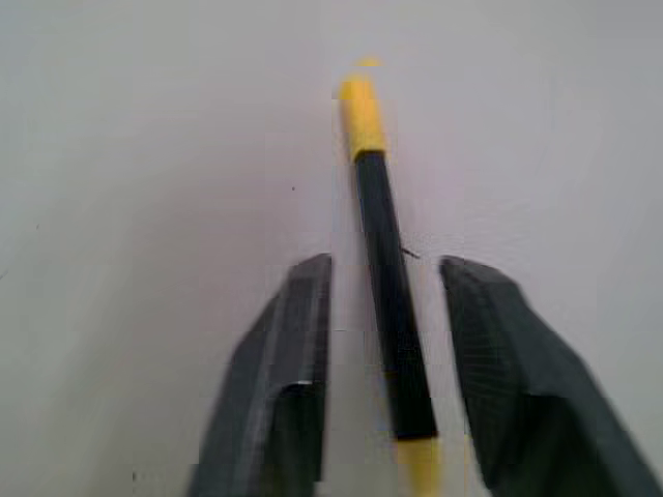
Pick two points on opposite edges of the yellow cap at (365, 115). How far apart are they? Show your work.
Physical span ≈ 1.3 cm
Opposite edges: (342, 119), (381, 113)
Span in pixels = √((381 - 342)² + (119 - 113)²) = 39 px
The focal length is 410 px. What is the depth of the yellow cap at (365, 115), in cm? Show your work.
Distance = focal length × physical span / span in pixels = 410 × 1.3 / 39 = 13.7 cm
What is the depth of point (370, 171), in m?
0.125
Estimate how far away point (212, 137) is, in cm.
13.7
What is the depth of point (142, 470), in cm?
9.9
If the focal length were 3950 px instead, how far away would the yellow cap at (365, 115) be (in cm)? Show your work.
Distance = focal length × physical span / span in pixels = 3950 × 1.3 / 39 = 131.7 cm
